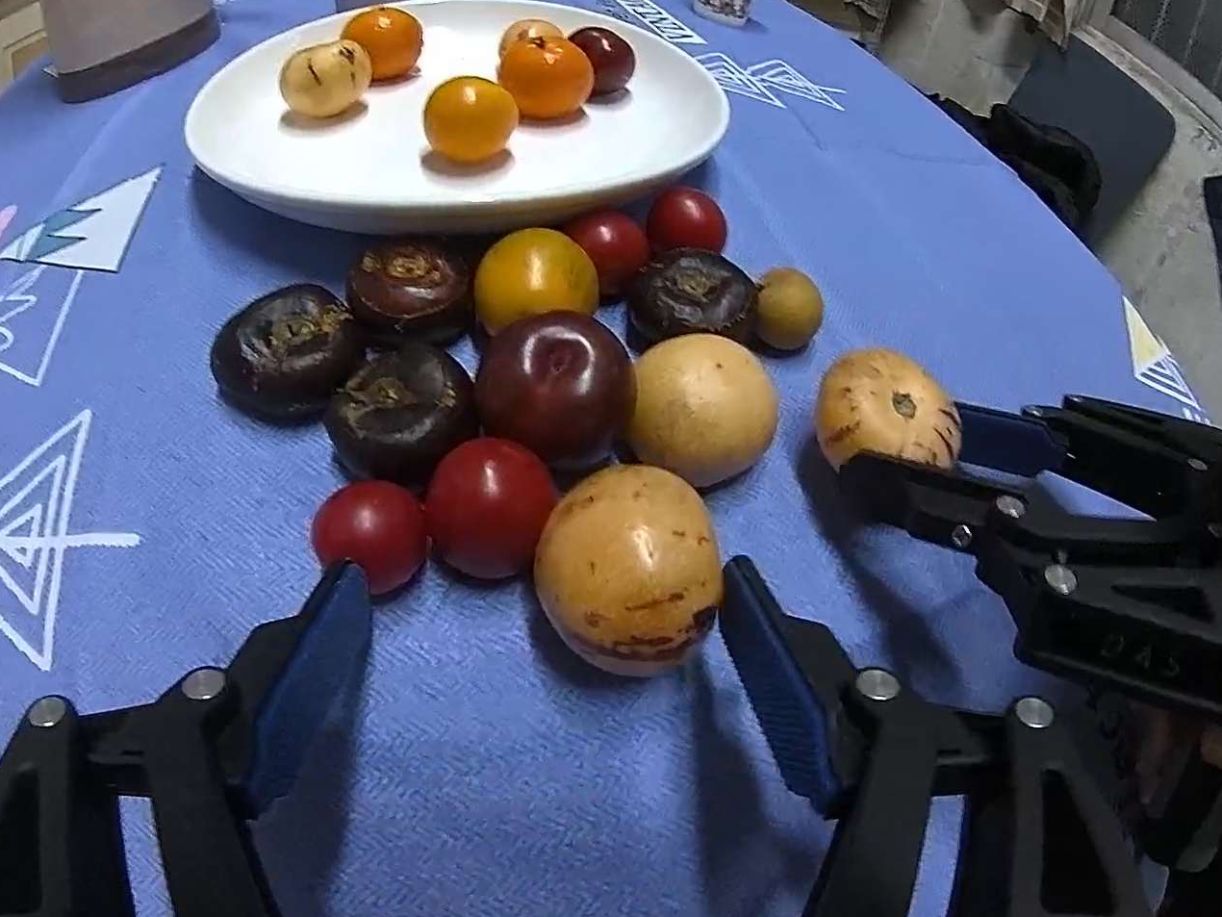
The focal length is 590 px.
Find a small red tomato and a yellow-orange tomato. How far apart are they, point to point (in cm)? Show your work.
Small red tomato: pixel (370, 534), depth: about 12.2 cm
Yellow-orange tomato: pixel (537, 279), depth: about 16.1 cm
Gap across the image: about 7.2 cm
Depth gap = 16.1 - 12.2 = 3.9 cm
Straight-line distance = sqrt(gap across the image^2 + depth gap^2) = sqrt(7.2^2 + 3.9^2) = 8.2 cm
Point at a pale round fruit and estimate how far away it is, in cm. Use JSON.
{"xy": [702, 409], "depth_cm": 14.4}
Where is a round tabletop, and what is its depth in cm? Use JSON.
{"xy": [878, 219], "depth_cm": 26.1}
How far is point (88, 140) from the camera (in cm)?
27.5
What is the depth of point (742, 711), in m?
0.124
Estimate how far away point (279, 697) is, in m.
0.073
